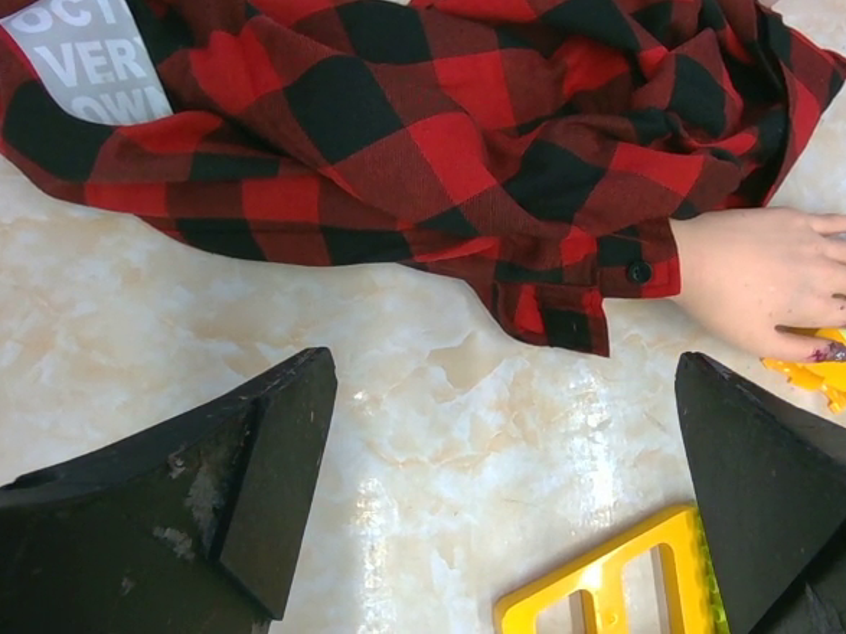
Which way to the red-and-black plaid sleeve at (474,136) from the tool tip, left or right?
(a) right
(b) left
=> b
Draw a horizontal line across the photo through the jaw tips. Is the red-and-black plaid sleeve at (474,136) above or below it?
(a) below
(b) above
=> b
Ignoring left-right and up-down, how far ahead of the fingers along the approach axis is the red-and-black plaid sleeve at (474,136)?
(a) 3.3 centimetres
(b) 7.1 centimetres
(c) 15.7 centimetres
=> c
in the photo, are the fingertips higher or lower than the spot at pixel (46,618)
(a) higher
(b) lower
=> a
